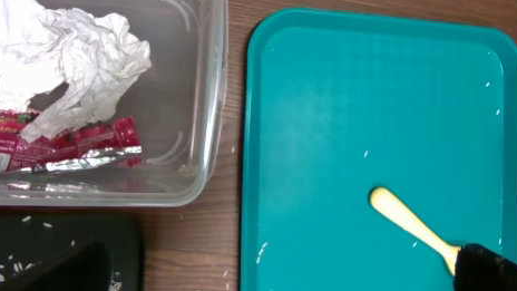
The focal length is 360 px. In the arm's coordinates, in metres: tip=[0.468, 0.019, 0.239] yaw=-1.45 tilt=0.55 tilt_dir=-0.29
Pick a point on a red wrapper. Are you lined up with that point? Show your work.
Red wrapper: at (38, 145)
Where the gripper would land: (220, 176)
Gap right in the picture ≈ -0.137 m
Gap up in the picture ≈ 0.028 m
Picture right, in the arm's axes = (cos(yaw), sin(yaw)) = (cos(-1.45), sin(-1.45)) = (0.121, -0.993)
Picture up, in the arm's axes = (-sin(yaw), cos(yaw)) = (0.993, 0.121)
Move = gap right × picture right + gap up × picture up = -0.137 × (0.121, -0.993) + 0.028 × (0.993, 0.121) = (0.011, 0.139) m
New position = tip + move = (0.468, 0.019) + (0.011, 0.139) = (0.479, 0.158) m
Length of the move = √(0.011² + 0.139²) = 0.139 m
Lined up (within 0.02 m)? 0.139 ≥ 0.02, so no
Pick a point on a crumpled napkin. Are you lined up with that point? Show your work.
Crumpled napkin: at (38, 45)
Where the gripper would land: (220, 176)
Gap right in the picture ≈ -0.141 m
Gap up in the picture ≈ 0.103 m
Picture right, in the arm's axes = (cos(yaw), sin(yaw)) = (cos(-1.45), sin(-1.45)) = (0.121, -0.993)
Picture up, in the arm's axes = (-sin(yaw), cos(yaw)) = (0.993, 0.121)
Move = gap right × picture right + gap up × picture up = -0.141 × (0.121, -0.993) + 0.103 × (0.993, 0.121) = (0.085, 0.152) m
New position = tip + move = (0.468, 0.019) + (0.085, 0.152) = (0.553, 0.171) m
Length of the move = √(0.085² + 0.152²) = 0.174 m
Lined up (within 0.02 m)? 0.174 ≥ 0.02, so no
